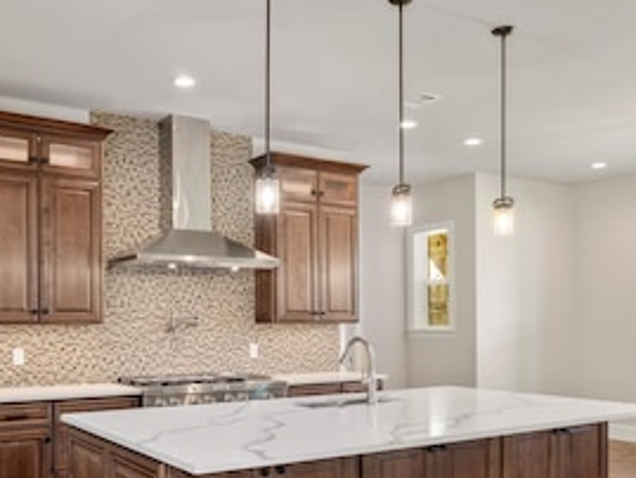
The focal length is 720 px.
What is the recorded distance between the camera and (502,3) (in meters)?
3.85

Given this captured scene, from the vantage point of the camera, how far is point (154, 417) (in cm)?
327

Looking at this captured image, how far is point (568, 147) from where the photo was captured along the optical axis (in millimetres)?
6985

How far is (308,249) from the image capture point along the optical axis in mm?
6213

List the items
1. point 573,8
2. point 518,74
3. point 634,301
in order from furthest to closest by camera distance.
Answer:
1. point 634,301
2. point 518,74
3. point 573,8

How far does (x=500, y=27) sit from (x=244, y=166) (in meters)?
2.66

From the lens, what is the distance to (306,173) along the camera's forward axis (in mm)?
6249

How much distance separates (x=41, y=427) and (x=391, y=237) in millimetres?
5230

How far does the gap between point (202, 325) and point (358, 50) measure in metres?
2.57

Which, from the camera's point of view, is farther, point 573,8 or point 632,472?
point 632,472

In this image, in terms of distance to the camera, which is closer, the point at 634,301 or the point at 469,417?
the point at 469,417

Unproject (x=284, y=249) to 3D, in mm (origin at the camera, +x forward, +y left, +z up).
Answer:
(6064, 292, -111)

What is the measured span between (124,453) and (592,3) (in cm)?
315

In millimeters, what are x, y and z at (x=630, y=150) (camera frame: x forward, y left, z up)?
(7139, -2903, 787)

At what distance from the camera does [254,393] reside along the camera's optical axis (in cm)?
526

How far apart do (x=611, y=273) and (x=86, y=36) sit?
640 cm

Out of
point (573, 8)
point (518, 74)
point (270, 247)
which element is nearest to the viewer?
point (573, 8)

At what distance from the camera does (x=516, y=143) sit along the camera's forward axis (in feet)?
22.2

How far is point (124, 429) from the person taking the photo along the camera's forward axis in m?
2.92

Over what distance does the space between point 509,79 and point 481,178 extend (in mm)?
3127

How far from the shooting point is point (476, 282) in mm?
7924

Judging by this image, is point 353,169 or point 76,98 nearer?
point 76,98

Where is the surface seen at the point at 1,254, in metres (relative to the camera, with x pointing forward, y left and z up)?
(4.69, 2.13, -0.11)
